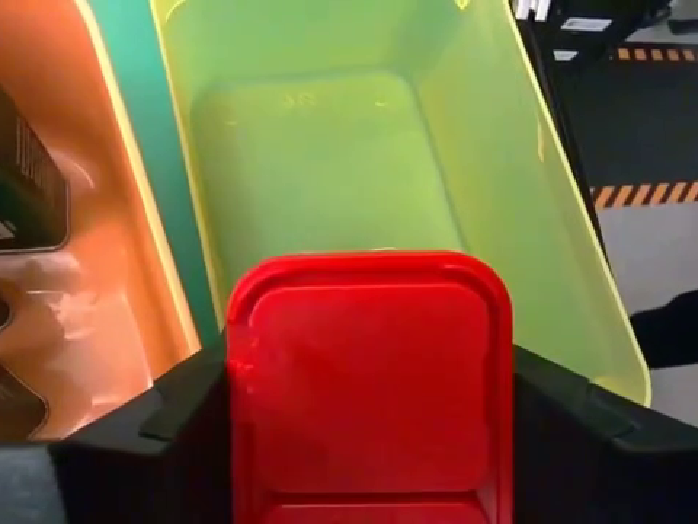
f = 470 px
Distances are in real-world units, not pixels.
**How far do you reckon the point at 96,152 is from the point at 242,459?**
0.16 m.

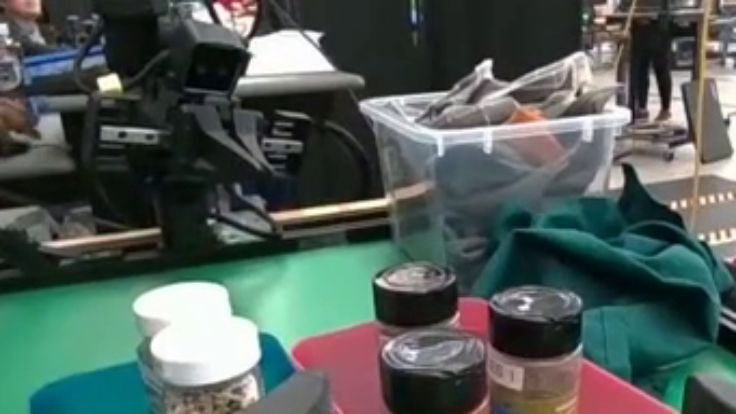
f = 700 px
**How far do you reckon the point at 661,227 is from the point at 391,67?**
2.24 m.

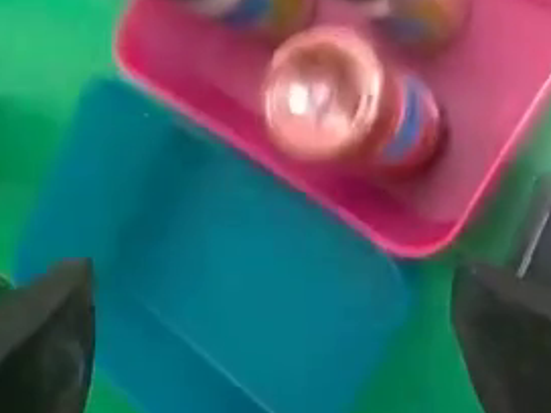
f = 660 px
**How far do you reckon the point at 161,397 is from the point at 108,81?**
0.16 m.

